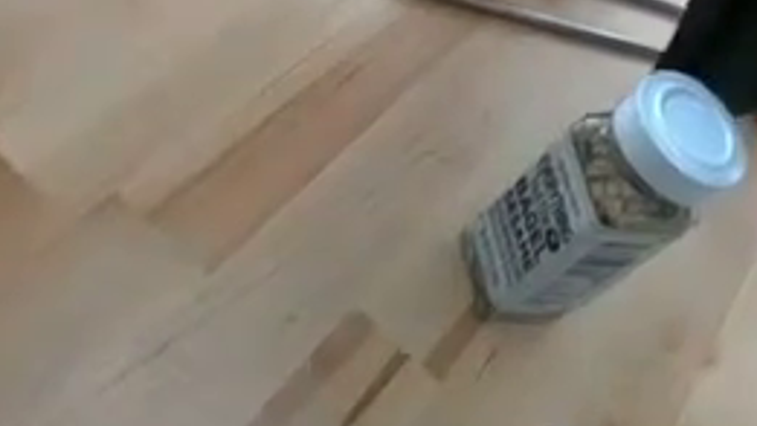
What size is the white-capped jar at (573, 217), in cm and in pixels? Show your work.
Actual size ~ 11.2 cm
Endpoints: (477, 286), (727, 108)
Size in pixels = sqrt((727 - 477)**2 + (286 - 108)**2) = 307 px
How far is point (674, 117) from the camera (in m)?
0.294
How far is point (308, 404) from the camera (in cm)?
32.2
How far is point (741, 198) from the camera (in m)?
0.487
